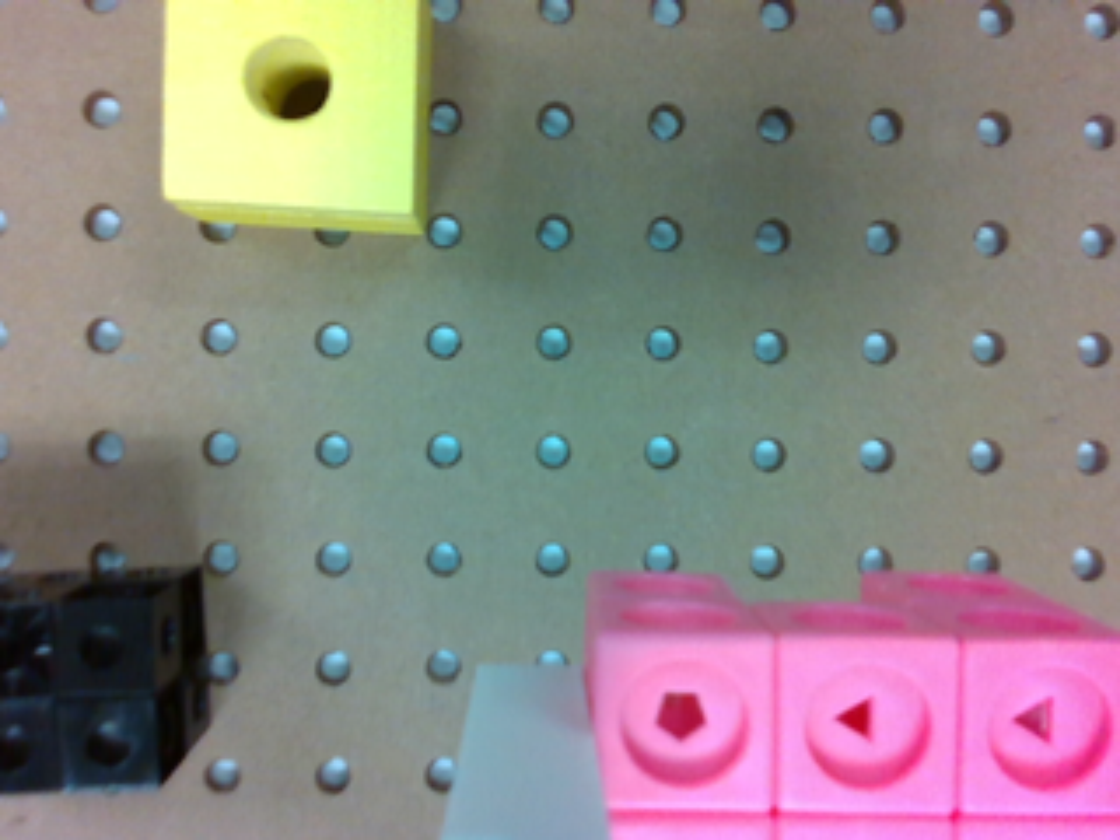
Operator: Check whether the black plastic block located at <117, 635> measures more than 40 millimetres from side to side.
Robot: no
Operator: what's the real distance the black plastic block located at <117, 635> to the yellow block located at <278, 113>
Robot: 114 millimetres
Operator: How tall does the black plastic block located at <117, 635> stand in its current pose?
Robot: 37 millimetres
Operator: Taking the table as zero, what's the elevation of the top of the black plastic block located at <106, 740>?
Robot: 38 millimetres
